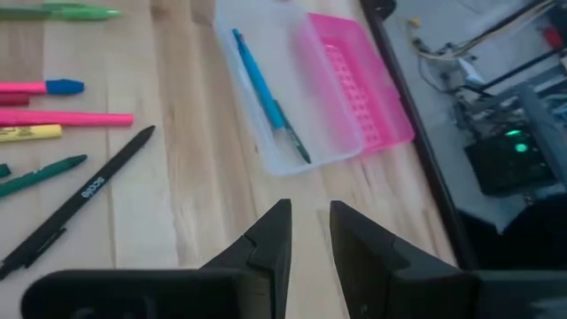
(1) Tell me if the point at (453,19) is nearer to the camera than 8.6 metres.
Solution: yes
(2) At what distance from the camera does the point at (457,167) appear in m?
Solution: 2.40
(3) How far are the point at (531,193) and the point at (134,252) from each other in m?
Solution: 2.88
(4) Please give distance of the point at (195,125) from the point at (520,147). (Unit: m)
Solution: 2.75
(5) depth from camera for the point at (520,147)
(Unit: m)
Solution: 2.24
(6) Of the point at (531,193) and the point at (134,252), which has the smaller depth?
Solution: point at (134,252)
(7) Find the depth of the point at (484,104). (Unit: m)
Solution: 2.74
